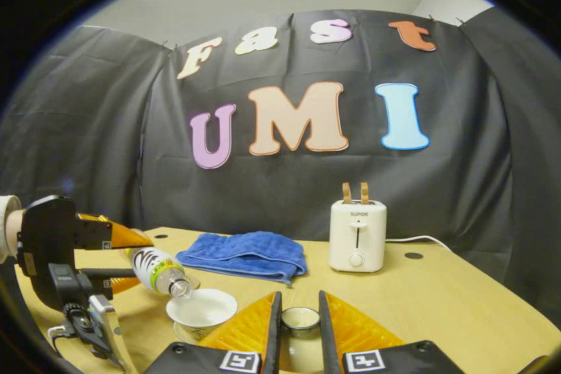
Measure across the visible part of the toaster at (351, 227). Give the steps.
True size ≈ 12.5 cm
Edges: (329, 227), (386, 228)
Size in pixels = √((386 − 329)² + (228 − 227)²) = 57 px
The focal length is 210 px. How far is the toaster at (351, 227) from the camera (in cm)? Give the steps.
Distance = focal length × true size ÷ size in pixels = 210 × 12.5 ÷ 57 = 46.1 cm
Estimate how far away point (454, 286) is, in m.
0.333
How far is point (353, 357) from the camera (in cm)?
6.3
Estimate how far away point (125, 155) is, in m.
0.819
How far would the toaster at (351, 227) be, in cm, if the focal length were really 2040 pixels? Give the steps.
Distance = focal length × true size ÷ size in pixels = 2040 × 12.5 ÷ 57 = 447.4 cm
